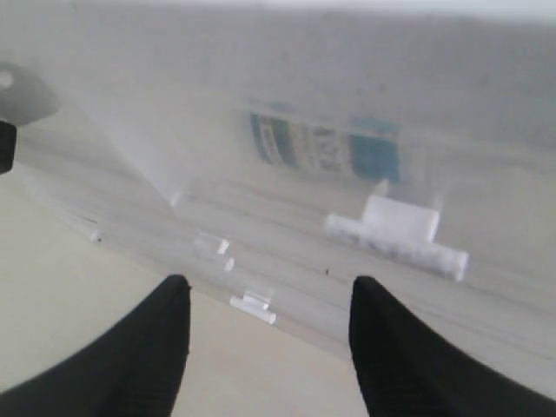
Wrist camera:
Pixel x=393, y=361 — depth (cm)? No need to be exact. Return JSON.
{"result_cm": 9}
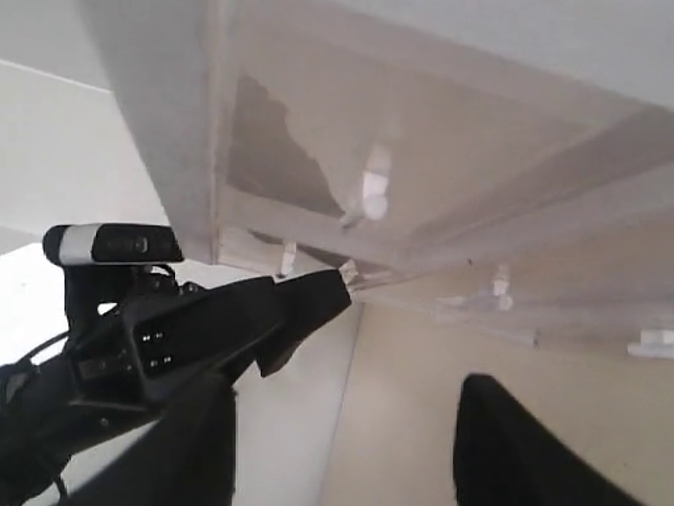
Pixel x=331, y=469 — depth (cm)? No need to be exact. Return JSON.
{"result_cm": 91}
